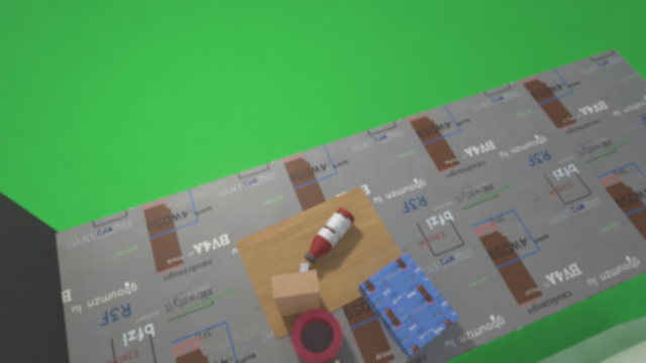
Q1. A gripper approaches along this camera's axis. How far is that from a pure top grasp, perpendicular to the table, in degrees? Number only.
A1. 28

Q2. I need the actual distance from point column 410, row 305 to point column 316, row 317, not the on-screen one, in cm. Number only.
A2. 22

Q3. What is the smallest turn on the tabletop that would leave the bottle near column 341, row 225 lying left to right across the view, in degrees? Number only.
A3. 52

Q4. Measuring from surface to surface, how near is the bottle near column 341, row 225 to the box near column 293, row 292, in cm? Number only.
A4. 6

